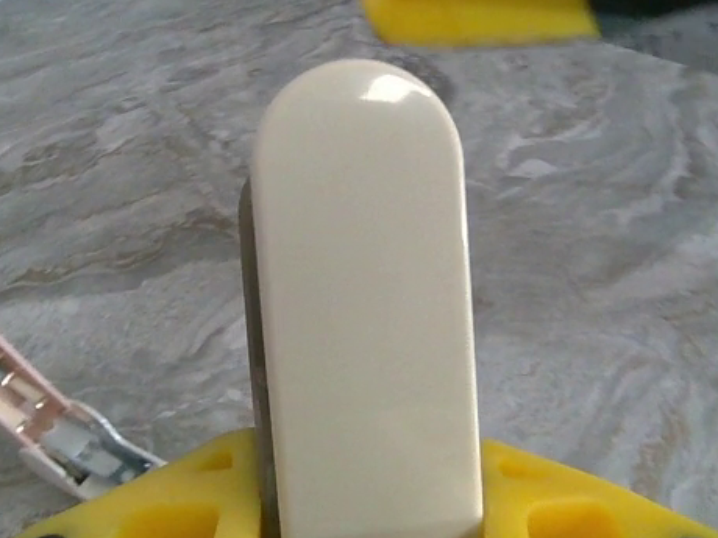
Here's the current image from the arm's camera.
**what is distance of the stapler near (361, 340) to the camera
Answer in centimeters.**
6.1cm

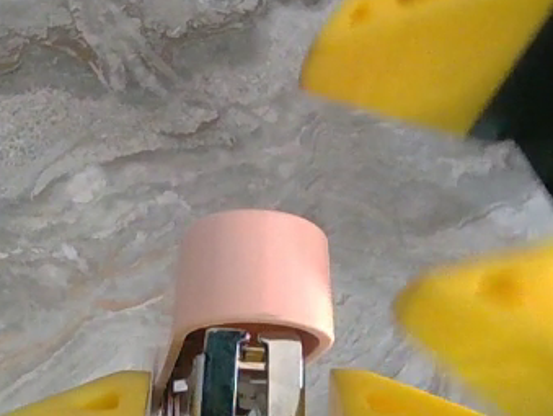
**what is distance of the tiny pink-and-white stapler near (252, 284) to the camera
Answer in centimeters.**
8.1cm

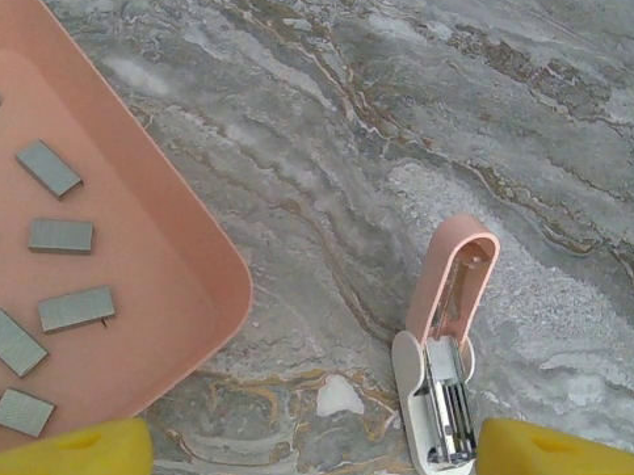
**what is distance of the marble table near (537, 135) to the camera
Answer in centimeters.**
31.7cm

